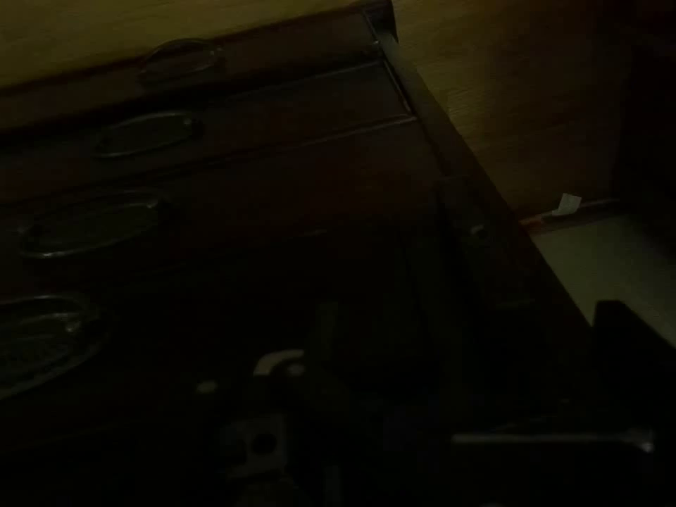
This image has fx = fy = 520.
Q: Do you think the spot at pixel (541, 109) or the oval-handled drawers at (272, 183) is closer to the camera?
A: oval-handled drawers at (272, 183)
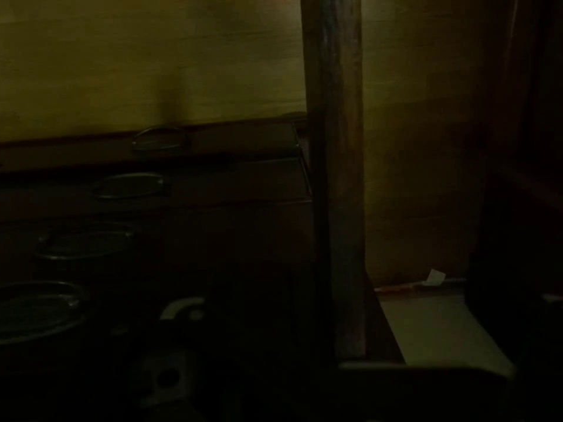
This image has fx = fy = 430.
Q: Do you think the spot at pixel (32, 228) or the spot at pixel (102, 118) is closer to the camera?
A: spot at pixel (32, 228)
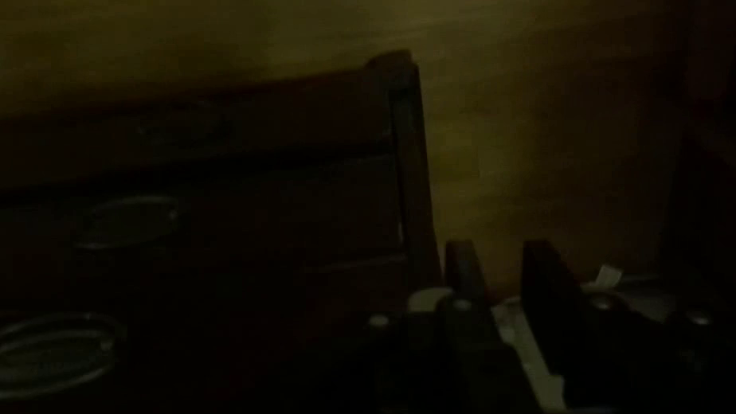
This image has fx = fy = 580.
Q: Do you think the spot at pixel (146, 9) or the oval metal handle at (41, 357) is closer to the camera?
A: oval metal handle at (41, 357)
